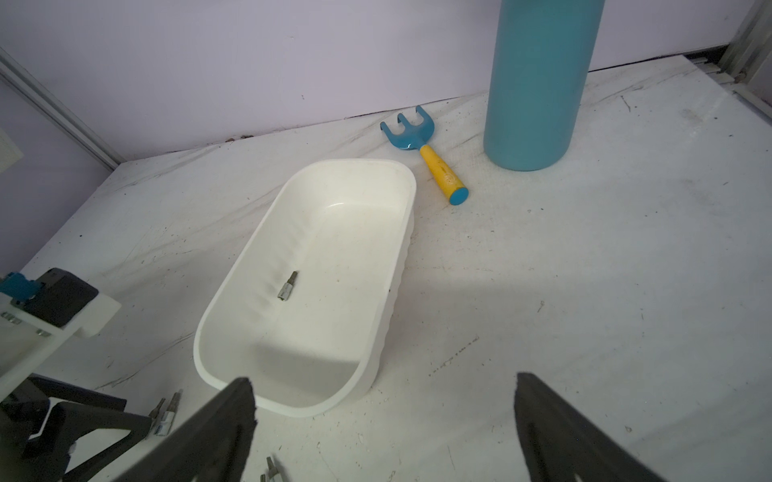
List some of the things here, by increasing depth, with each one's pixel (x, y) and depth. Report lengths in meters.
1. teal bottle: [544, 48], 0.238 m
2. white plastic tray: [304, 311], 0.295 m
3. blue yellow toy rake: [413, 137], 0.399 m

